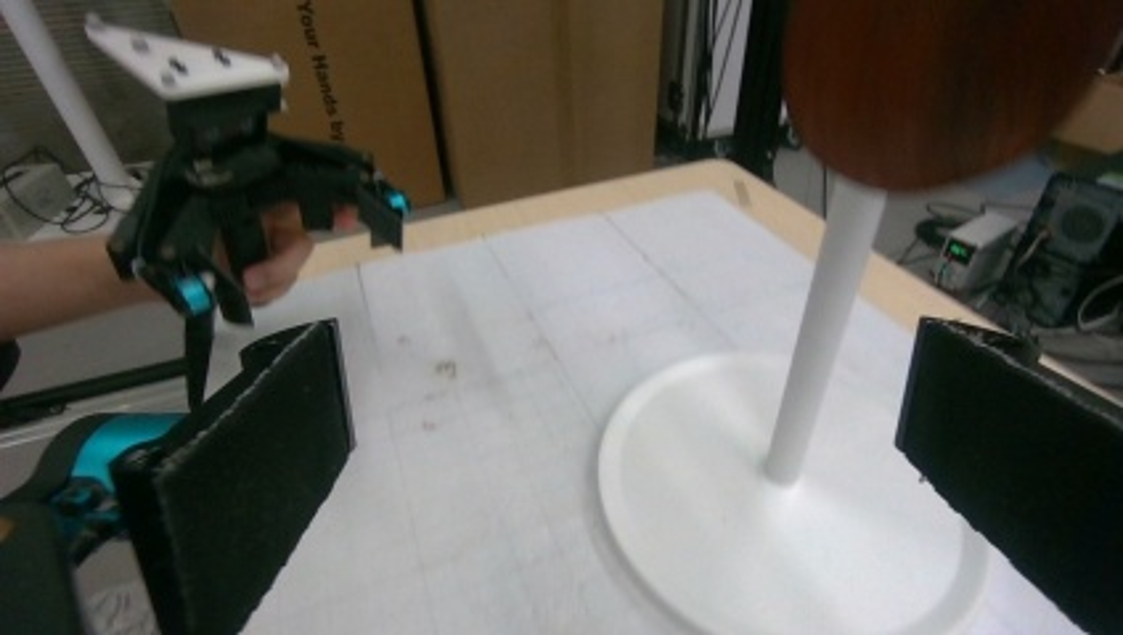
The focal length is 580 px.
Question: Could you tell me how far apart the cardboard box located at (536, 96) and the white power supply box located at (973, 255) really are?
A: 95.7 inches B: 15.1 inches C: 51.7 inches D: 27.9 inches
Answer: C

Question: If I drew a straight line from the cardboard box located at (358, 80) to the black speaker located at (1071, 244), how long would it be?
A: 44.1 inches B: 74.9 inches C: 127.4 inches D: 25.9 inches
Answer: B

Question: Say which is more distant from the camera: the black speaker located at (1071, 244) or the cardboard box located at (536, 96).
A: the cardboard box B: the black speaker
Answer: A

